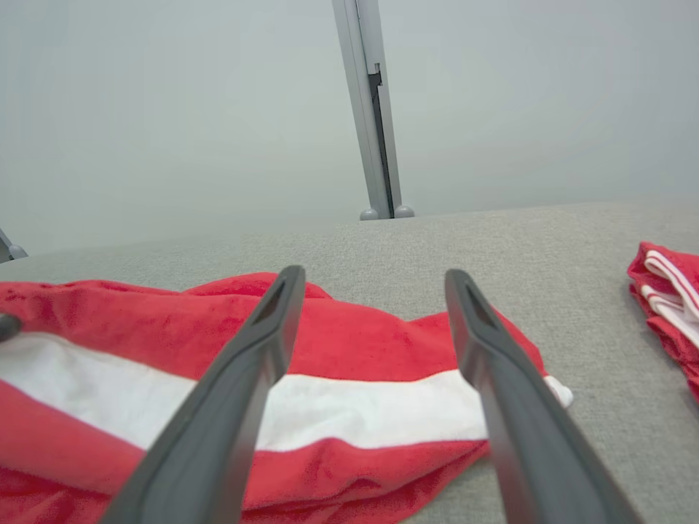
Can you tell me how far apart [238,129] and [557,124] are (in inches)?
22.01

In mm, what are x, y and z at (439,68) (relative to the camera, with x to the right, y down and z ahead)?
(142, -307, 545)

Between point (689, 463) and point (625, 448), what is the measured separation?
2.7 cm

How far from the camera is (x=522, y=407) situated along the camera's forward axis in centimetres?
6.3

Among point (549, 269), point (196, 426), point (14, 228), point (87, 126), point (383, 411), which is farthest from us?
point (14, 228)

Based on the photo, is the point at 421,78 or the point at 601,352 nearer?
the point at 601,352

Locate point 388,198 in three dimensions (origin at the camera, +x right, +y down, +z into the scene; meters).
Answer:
(0.078, -0.129, 0.706)

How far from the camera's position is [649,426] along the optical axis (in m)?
0.160

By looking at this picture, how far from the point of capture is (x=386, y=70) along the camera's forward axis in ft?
1.854

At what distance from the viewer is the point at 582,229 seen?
1.033ft

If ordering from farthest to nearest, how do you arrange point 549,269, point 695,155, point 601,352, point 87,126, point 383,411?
point 87,126 → point 695,155 → point 549,269 → point 601,352 → point 383,411

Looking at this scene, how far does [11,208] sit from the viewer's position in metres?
0.903

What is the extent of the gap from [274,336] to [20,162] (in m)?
1.058

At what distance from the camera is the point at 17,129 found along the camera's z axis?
767 millimetres

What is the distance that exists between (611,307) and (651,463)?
106 millimetres

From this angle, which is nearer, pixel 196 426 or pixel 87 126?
pixel 196 426

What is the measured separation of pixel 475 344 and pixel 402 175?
615mm

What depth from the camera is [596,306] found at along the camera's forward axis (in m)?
0.227

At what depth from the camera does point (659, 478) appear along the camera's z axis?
142mm

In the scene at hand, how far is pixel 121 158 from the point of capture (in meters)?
0.757

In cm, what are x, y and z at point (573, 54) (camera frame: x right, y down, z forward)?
(33.3, -31.0, 49.1)

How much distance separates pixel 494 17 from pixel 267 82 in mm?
373

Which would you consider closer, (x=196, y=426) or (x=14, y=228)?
(x=196, y=426)
